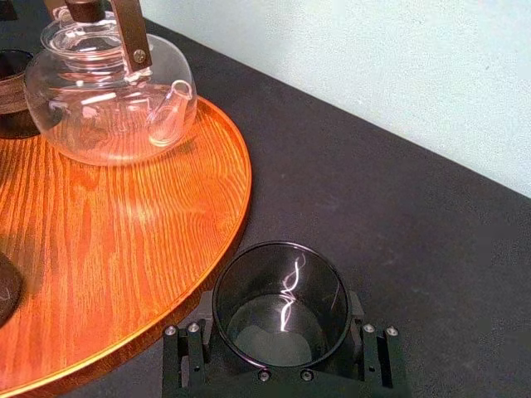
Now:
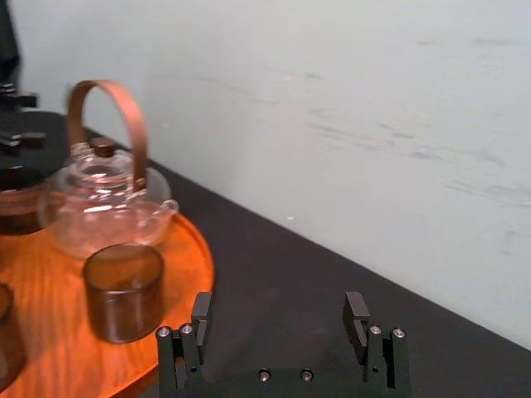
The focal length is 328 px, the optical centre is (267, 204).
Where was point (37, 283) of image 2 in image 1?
[41, 197]
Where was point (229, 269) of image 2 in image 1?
[275, 173]
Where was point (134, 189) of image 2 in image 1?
[133, 67]
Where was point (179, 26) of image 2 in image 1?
out of view
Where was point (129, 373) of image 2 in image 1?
[140, 316]
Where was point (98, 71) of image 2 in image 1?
out of view
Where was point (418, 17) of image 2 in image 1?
out of view
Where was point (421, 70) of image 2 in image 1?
out of view
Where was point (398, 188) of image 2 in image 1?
out of view
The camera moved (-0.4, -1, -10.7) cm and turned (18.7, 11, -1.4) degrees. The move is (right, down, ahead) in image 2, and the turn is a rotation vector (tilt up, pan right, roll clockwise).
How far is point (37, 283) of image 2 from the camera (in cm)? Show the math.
In image 1: (41, 197)
Lens distortion: small
Without the rotation = (41, 197) rotated by (-18.7, -11, 1.4) degrees = (-85, 309)
Shift in x = -85 - 37 = -122 px
Pixels from centre = -85 - 267 = -352 px
Depth = (focal length · move right - pixels from centre · move ahead) / shift = (328 · (-0.4) - (-352) · (-10.7)) / (-122) = (-131.2 - 3766.4) / (-122) = -3897.6 / (-122) = 31.9 cm
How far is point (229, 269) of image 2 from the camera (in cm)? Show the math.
In image 1: (275, 173)
Lens distortion: small
Without the rotation = (275, 173) rotated by (-18.7, -11, 1.4) degrees = (210, 282)
Shift in x = 210 - 229 = -19 px
Pixels from centre = 210 - 267 = -57 px
Depth = (focal length · move right - pixels from centre · move ahead) / shift = (328 · (-0.4) - (-57) · (-10.7)) / (-19) = (-131.2 - 609.9) / (-19) = -741.1 / (-19) = 39.0 cm
